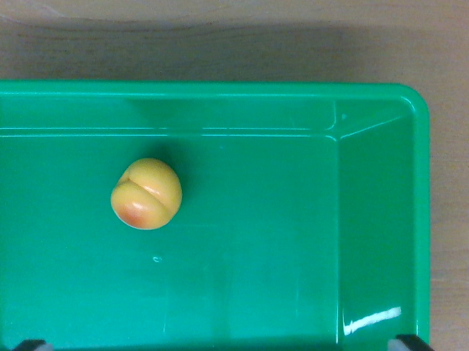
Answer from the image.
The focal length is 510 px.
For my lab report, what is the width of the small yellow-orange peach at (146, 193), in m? 0.058 metres
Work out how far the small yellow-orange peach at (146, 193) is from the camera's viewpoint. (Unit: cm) 42.9 centimetres
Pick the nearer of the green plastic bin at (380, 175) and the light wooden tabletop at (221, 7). The green plastic bin
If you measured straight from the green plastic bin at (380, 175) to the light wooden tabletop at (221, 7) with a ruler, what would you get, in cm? 21.3 centimetres
